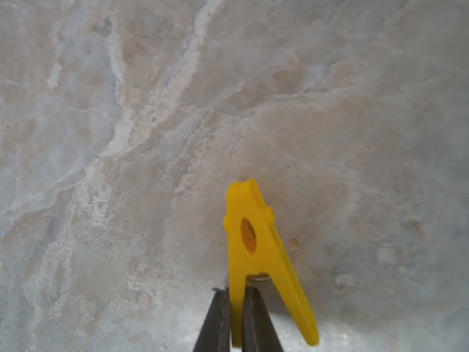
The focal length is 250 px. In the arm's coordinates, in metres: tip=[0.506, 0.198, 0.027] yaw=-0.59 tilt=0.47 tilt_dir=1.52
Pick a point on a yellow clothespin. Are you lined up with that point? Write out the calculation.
Yellow clothespin: pixel (257, 259)
Where the gripper would land: (237, 300)
Offset right in the picture ≈ 0.008 m
Offset up in the picture ≈ 0.019 m
Picture right, in the arm's axes = (cos(yaw), sin(yaw)) = (cos(-0.59), sin(-0.59)) = (0.831, -0.556)
Picture up, in the arm's axes = (-sin(yaw), cos(yaw)) = (0.556, 0.831)
Move = offset right * picture right + offset up * picture up = 0.008 * (0.831, -0.556) + 0.019 * (0.556, 0.831) = (0.017, 0.011) m
New position = tip + move = (0.506, 0.198) + (0.017, 0.011) = (0.523, 0.209) m
Distance to move = sqrt(0.017^2 + 0.011^2) = 0.02025 m
Lined up (within 0.02 m)? 0.02025 >= 0.02, so no
